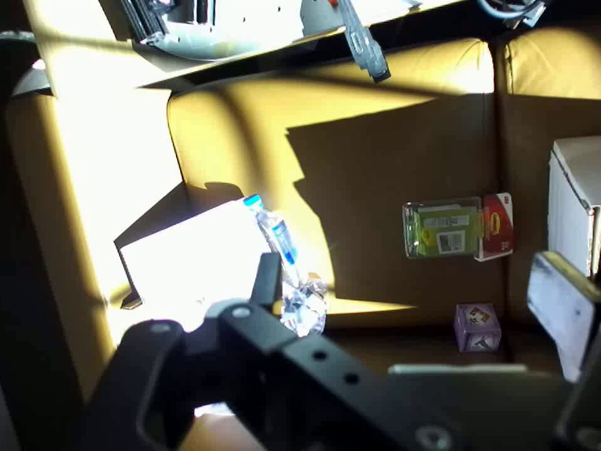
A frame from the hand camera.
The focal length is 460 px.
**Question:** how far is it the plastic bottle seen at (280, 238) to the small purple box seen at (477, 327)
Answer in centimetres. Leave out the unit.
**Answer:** 37.6

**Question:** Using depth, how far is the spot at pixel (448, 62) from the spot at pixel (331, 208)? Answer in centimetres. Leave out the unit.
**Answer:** 30.2

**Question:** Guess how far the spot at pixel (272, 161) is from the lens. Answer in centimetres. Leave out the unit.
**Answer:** 81.7

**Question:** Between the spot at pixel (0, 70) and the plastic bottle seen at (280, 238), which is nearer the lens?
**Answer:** plastic bottle seen at (280, 238)

